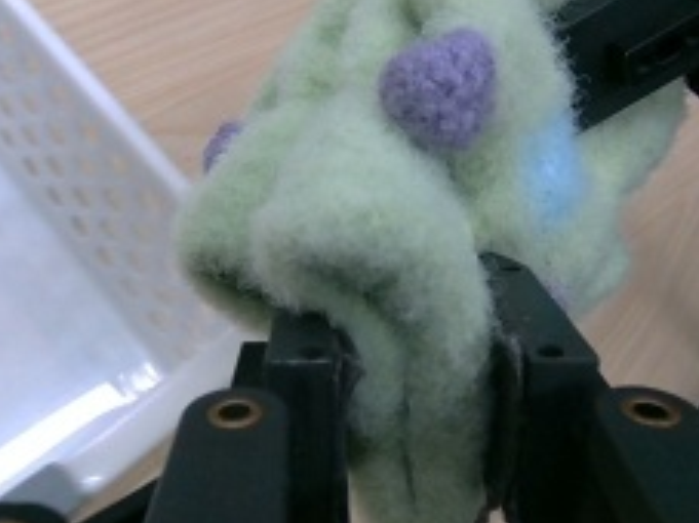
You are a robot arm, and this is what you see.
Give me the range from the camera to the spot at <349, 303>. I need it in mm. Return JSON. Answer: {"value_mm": 80}
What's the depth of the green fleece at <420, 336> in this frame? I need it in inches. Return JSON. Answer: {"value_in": 3.1}
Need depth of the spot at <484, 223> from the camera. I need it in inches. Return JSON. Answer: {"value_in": 4.2}
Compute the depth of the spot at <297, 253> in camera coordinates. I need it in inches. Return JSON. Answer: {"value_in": 3.0}
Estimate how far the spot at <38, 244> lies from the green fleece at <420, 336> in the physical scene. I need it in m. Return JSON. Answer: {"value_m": 0.206}
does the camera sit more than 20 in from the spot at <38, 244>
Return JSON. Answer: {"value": false}
